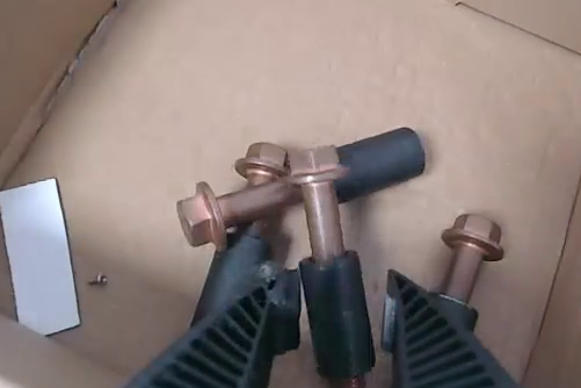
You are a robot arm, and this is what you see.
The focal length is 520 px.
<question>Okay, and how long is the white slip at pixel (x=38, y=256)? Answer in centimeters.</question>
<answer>I'd guess 5.0cm.</answer>
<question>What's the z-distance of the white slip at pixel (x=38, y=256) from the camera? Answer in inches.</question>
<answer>Depth: 6.6in.</answer>
